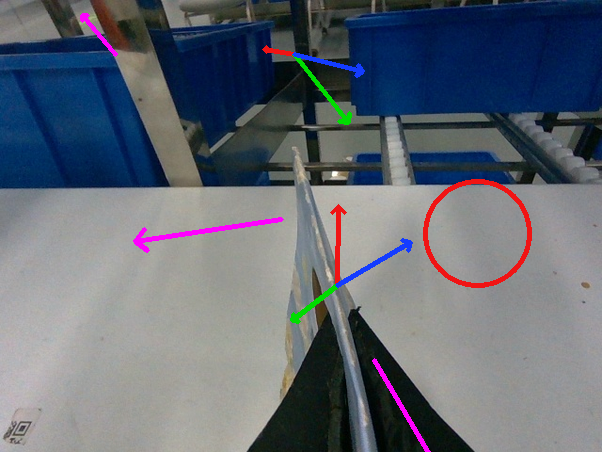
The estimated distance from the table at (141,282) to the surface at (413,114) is 609 mm.
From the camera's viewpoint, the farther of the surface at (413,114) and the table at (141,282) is the surface at (413,114).
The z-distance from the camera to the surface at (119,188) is 399 mm.
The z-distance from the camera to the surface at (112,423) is 227 mm.
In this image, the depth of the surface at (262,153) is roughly 657 mm.
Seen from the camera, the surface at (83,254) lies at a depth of 342 mm.
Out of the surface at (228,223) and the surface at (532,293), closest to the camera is the surface at (532,293).
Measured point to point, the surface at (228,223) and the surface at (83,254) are 134 mm apart.
